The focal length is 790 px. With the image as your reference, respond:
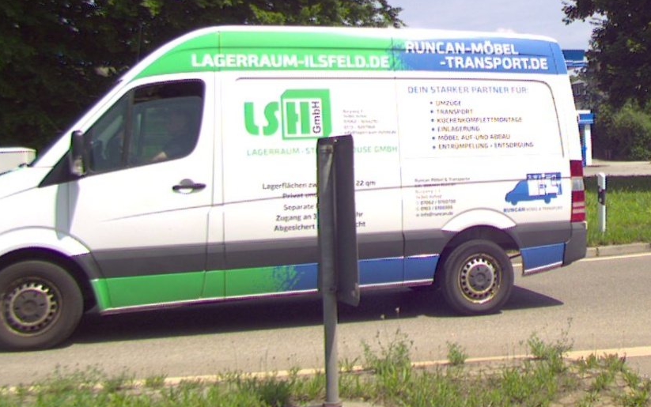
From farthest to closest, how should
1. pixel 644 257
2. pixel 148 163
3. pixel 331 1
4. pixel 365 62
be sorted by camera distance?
pixel 331 1 → pixel 644 257 → pixel 365 62 → pixel 148 163

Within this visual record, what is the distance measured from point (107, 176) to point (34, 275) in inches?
34.3

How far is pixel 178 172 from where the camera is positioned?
6709 mm

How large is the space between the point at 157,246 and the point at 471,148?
2.80 metres

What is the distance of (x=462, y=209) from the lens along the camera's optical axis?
714cm

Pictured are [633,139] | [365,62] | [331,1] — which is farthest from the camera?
[633,139]

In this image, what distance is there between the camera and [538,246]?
7244 mm

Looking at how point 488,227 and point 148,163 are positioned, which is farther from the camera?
point 488,227

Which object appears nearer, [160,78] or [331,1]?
[160,78]

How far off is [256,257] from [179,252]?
0.61 metres

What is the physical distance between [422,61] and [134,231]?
282 cm

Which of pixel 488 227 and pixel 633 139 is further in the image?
pixel 633 139

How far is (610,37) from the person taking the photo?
25.5 metres

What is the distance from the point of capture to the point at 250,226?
6.80m

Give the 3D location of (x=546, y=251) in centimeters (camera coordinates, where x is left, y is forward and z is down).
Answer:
(-210, 729, 46)

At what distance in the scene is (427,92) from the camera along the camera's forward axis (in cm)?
712

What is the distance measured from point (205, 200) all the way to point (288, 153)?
76 centimetres

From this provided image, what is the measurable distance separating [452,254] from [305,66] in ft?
7.31

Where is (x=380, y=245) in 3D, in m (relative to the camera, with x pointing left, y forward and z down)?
(-0.49, 6.96, 0.35)

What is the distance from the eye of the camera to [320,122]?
22.8ft

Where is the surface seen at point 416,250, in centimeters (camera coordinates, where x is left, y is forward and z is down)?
(-81, 701, 40)

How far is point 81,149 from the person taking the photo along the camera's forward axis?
664 cm

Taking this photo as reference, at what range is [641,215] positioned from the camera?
14.3 meters
